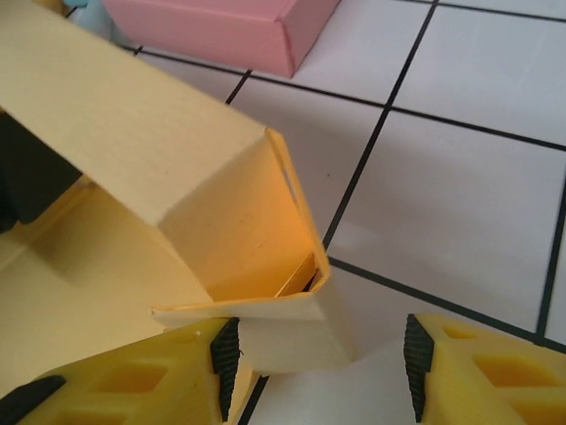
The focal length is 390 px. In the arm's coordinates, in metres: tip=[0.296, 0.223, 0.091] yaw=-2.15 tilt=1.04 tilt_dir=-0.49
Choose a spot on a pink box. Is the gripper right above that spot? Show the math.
Pink box: pixel (246, 11)
Where the gripper would land: (349, 380)
Offset right in the picture ≈ -0.044 m
Offset up in the picture ≈ 0.196 m
Picture right, in the arm's axes = (cos(yaw), sin(yaw)) = (cos(-2.15), sin(-2.15)) = (-0.547, -0.837)
Picture up, in the arm's axes = (-sin(yaw), cos(yaw)) = (0.837, -0.547)
Move = offset right × picture right + offset up × picture up = -0.044 × (-0.547, -0.837) + 0.196 × (0.837, -0.547) = (0.188, -0.070) m
Target = tip + move = (0.296, 0.223) + (0.188, -0.070) = (0.484, 0.153) m
Length of the move = √(0.188² + (-0.070)²) = 0.201 m
Lined up (within 0.02 m)? 0.201 ≥ 0.02, so no
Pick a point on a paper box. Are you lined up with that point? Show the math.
Paper box: pixel (191, 228)
Where the gripper would land: (349, 380)
Offset right in the picture ≈ -0.028 m
Offset up in the picture ≈ 0.023 m
Picture right, in the arm's axes = (cos(yaw), sin(yaw)) = (cos(-2.15), sin(-2.15)) = (-0.547, -0.837)
Picture up, in the arm's axes = (-sin(yaw), cos(yaw)) = (0.837, -0.547)
Move = offset right × picture right + offset up × picture up = -0.028 × (-0.547, -0.837) + 0.023 × (0.837, -0.547) = (0.035, 0.011) m
Target = tip + move = (0.296, 0.223) + (0.035, 0.011) = (0.331, 0.234) m
Length of the move = √(0.035² + 0.011²) = 0.037 m
Lined up (within 0.02 m)? 0.037 ≥ 0.02, so no
